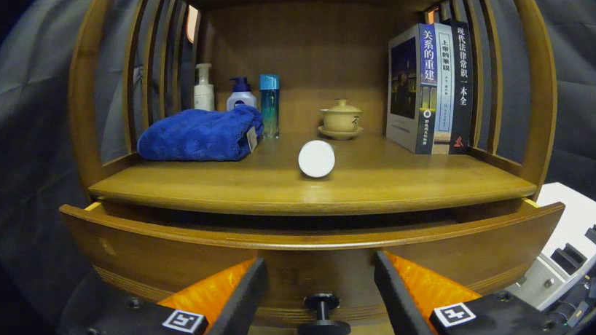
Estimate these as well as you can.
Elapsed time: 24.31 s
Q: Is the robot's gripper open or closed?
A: It is open
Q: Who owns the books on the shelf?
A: The photo can't tell us who owns them.
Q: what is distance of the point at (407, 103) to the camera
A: 0.386 m
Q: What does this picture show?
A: A gripper faces a wooden shelf unit with a drawer below, holding a blue towel, some bottles, a lidded cup, a white rounded object and a few books.
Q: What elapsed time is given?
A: 24.31 s
